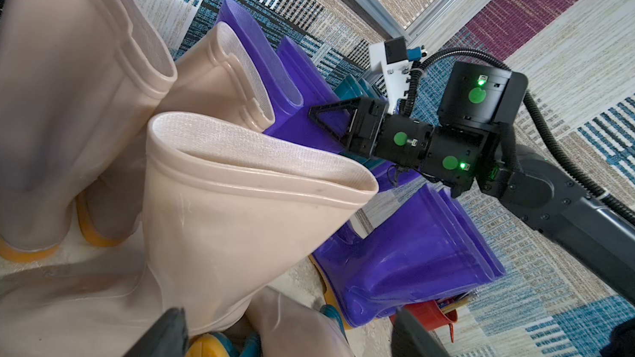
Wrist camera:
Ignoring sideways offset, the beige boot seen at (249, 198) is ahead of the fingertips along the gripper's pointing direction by 8.2 cm.
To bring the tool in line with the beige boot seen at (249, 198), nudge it left.
